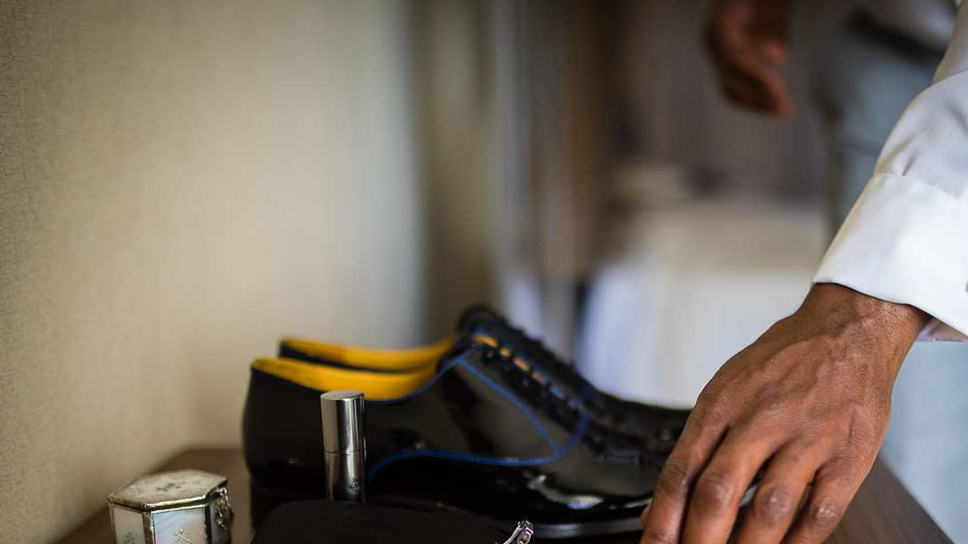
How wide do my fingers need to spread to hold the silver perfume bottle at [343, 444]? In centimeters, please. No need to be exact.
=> 2
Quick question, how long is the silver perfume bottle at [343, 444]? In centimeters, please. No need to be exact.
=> 5
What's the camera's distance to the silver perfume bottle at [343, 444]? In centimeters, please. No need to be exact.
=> 50
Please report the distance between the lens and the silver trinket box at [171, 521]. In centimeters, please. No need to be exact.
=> 48
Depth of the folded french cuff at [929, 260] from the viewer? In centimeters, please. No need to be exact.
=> 50
